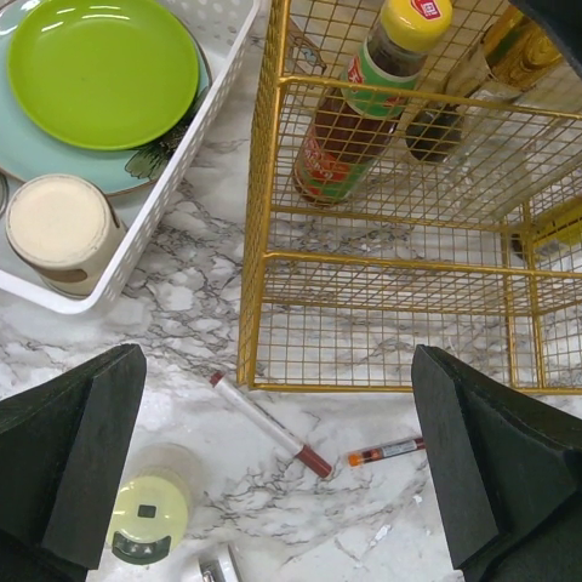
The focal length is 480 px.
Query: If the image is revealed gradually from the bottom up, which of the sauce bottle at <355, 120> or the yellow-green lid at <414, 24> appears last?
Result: the yellow-green lid
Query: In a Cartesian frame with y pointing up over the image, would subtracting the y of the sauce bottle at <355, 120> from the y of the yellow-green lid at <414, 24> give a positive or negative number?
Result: positive
